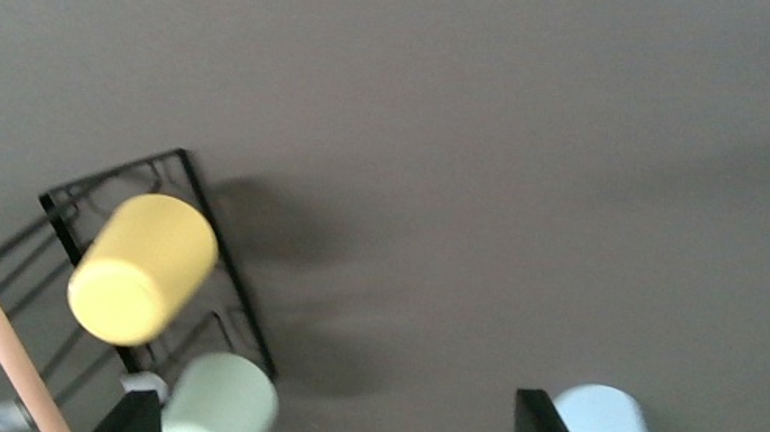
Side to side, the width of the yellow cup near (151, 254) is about 7.0 cm.
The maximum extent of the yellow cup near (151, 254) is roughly 10.7 cm.
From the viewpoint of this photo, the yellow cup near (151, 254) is 37.5 cm away.
